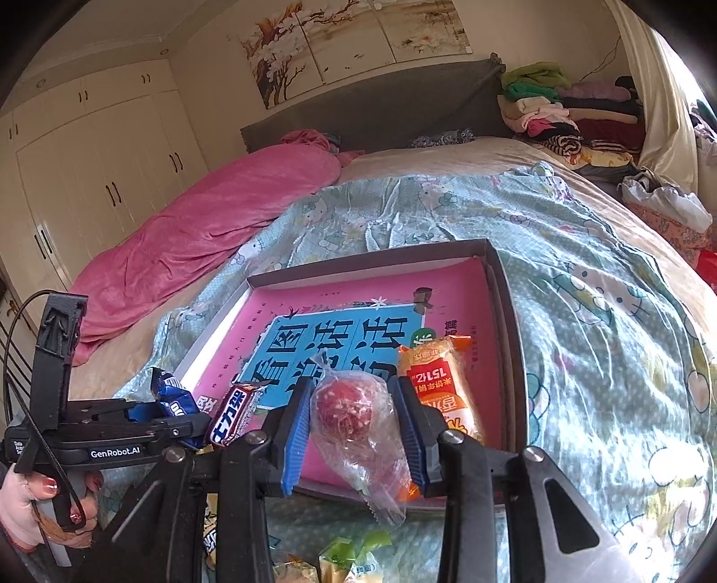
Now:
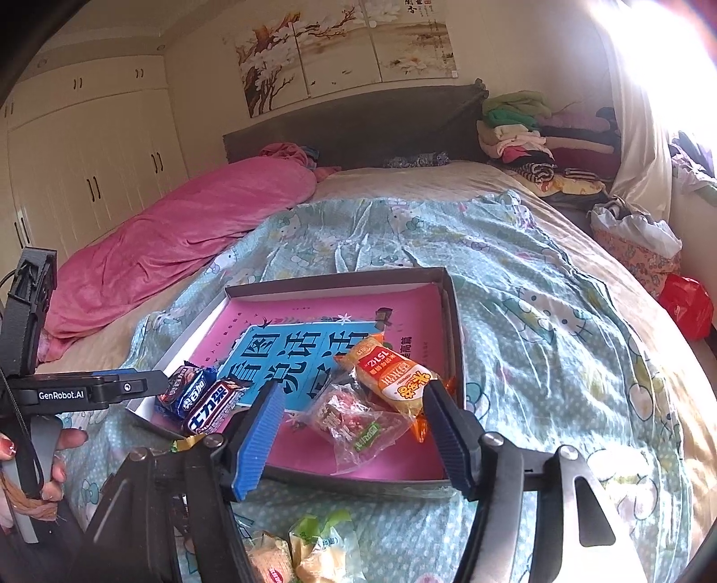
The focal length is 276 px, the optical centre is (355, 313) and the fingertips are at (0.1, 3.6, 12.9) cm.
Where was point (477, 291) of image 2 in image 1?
[524, 267]
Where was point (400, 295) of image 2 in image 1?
[439, 272]
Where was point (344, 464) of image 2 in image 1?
[382, 475]
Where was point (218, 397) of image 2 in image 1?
[237, 402]
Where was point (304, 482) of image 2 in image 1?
[339, 496]
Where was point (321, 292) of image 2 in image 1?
[351, 274]
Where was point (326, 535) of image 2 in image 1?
[362, 561]
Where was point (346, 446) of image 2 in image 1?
[384, 453]
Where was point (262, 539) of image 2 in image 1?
[286, 568]
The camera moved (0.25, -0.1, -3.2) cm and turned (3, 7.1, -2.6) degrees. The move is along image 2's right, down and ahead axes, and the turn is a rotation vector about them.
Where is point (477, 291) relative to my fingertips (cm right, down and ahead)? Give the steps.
Same point in image 1: (524, 267)
Lens distortion: too large to triangulate
Depth by eye: about 28.3 cm
Right of the camera: about 13.5 cm
Down from the camera: about -2.5 cm
Offset = (right, down, depth) - fingertips = (13.5, -2.5, 28.3) - (0.1, 3.6, 12.9) = (13.4, -6.1, 15.4) cm
If I closed now, would that point be between the fingertips? no
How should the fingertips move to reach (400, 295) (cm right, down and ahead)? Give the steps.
Same point in image 1: (439, 272)
Lens distortion: small
Without the rotation = (439, 272) rotated by (-3, -7.1, 2.6) degrees = (404, 291)
Disparity in x = 404 - 400 = 4 px, too small to triangulate
Depth by eye: about 30.5 cm
Right of the camera = (x - centre x) * depth / focal length = (400 - 355) * 30.5 / 276 = 5.0 cm
Down from the camera = (y - centre y) * depth / focal length = (295 - 313) * 30.5 / 276 = -2.0 cm
Offset = (right, down, depth) - fingertips = (5.0, -2.0, 30.5) - (0.1, 3.6, 12.9) = (4.9, -5.6, 17.6) cm
If I closed now, would that point be between the fingertips? no
